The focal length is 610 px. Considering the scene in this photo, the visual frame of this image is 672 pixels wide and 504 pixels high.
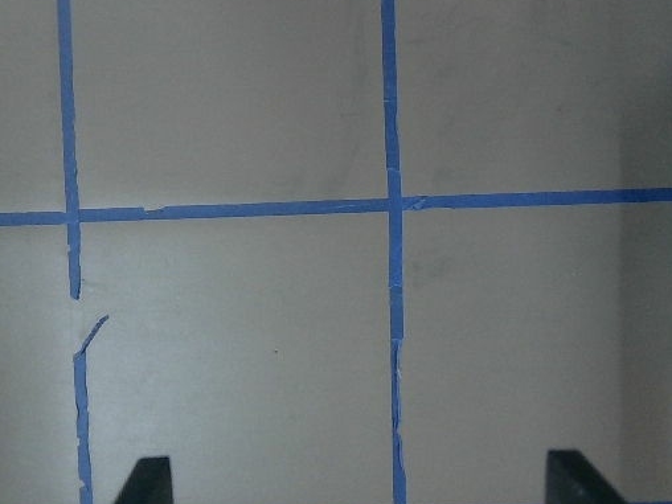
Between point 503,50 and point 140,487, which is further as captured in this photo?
point 503,50

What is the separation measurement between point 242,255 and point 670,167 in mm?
329

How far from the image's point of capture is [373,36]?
456 mm

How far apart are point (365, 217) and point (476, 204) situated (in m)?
0.084

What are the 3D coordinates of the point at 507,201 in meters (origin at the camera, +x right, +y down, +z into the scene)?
(0.129, -0.038, 0.466)

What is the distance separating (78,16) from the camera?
0.452m

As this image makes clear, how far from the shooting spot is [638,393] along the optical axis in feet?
1.571

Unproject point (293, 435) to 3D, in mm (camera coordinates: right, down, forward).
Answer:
(-34, 144, 479)

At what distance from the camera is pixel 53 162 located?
461 mm

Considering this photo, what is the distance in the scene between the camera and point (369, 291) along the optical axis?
471 mm

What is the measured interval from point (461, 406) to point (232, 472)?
18.6cm

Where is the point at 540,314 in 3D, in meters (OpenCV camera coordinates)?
(0.156, 0.047, 0.473)

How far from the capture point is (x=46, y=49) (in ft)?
1.490

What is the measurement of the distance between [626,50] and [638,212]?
0.121 meters

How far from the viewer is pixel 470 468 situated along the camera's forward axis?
482 millimetres

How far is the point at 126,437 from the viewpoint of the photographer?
1.568ft

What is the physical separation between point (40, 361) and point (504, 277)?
366 mm

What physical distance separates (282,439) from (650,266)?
1.020 ft

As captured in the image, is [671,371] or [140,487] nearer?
[140,487]

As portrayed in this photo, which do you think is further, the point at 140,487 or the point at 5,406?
the point at 5,406

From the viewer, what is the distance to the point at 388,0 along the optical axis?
0.454m
